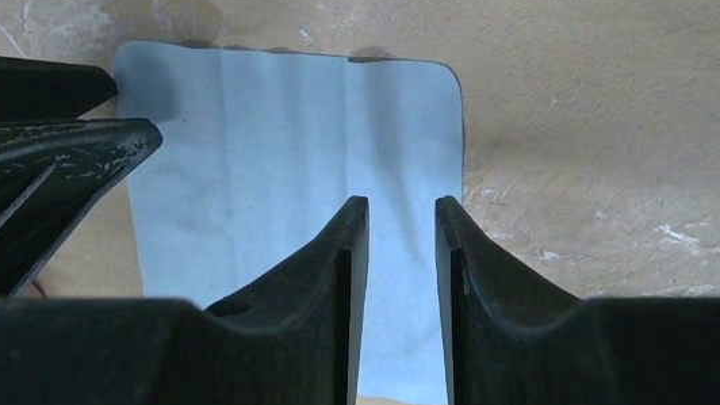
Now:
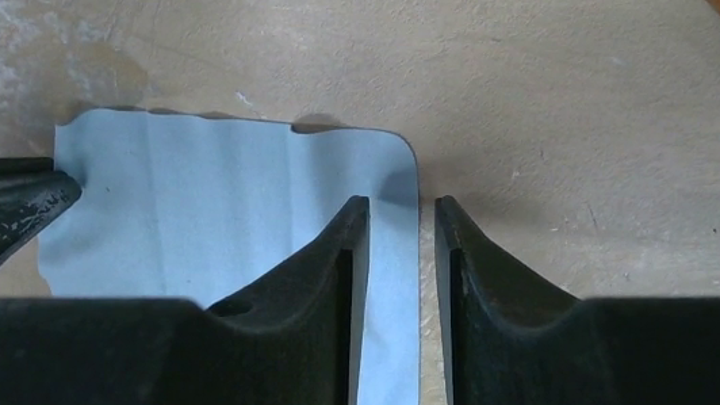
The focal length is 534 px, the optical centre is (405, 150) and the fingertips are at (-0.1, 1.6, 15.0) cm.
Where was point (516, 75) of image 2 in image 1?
[554, 5]
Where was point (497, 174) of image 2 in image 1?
[536, 101]
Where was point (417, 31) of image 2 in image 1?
out of view
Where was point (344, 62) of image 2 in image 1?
out of view
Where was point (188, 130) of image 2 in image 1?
[256, 65]
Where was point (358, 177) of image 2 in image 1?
[407, 106]
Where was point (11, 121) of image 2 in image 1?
[104, 61]
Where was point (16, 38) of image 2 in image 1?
out of view
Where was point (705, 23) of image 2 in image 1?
out of view
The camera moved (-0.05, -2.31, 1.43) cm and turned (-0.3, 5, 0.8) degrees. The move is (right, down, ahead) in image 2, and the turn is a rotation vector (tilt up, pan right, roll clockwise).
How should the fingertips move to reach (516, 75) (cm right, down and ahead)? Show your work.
Same point in image 1: (554, 5)
Lens distortion: small
With the camera's turn undone = (554, 5) rotated by (0.3, -5, -0.8) degrees = (503, 3)
Parallax in y = 3 - 75 = -72 px
Pixels from centre = 3 - 150 = -147 px
Depth = (focal length * move down - pixels from centre * move ahead) / parallax = (534 * (-2.31) - (-147) * 1.43) / (-72) = (-1233.54 - (-210.21)) / (-72) = -1023.33 / (-72) = 14.2 cm
Right of the camera = (x - centre x) * depth / focal length = (516 - 405) * 14.2 / 534 = 3.0 cm
Down from the camera = (y - centre y) * depth / focal length = (75 - 150) * 14.2 / 534 = -2.0 cm
Offset = (right, down, depth) - fingertips = (3.0, -2.0, 14.2) - (-0.1, 1.6, 15.0) = (3.1, -3.6, -0.8) cm
Is that point where the fingertips would close? no
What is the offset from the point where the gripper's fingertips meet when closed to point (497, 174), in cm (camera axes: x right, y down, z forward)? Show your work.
Same point in image 1: (536, 101)
Lens distortion: small
With the camera's turn undone = (536, 101) rotated by (0.3, -5, -0.8) degrees = (487, 98)
Parallax in y = 98 - 174 = -76 px
Pixels from centre = 98 - 150 = -52 px
Depth = (focal length * move down - pixels from centre * move ahead) / parallax = (534 * (-2.31) - (-52) * 1.43) / (-76) = (-1233.54 - (-74.36)) / (-76) = -1159.18 / (-76) = 15.3 cm
Right of the camera = (x - centre x) * depth / focal length = (497 - 405) * 15.3 / 534 = 2.6 cm
Down from the camera = (y - centre y) * depth / focal length = (174 - 150) * 15.3 / 534 = 0.7 cm
Offset = (right, down, depth) - fingertips = (2.6, 0.7, 15.3) - (-0.1, 1.6, 15.0) = (2.7, -0.9, 0.3) cm
Is that point where the fingertips would close? maybe
